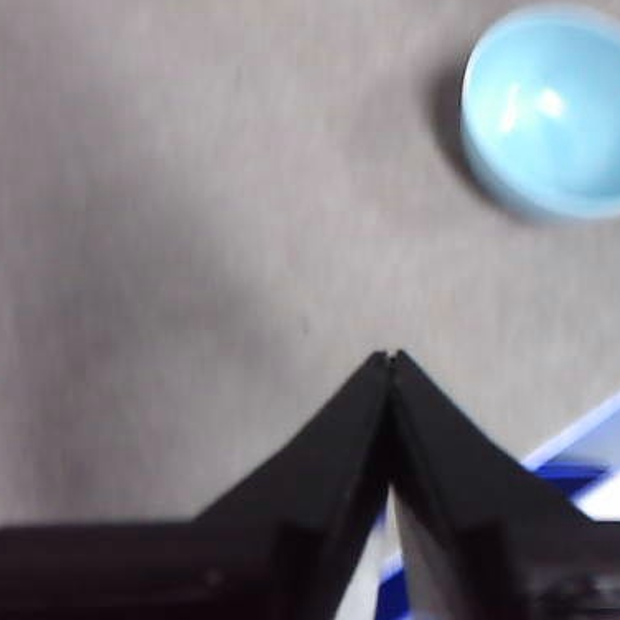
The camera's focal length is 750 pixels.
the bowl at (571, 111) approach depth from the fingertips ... 33 centimetres
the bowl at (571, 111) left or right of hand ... right
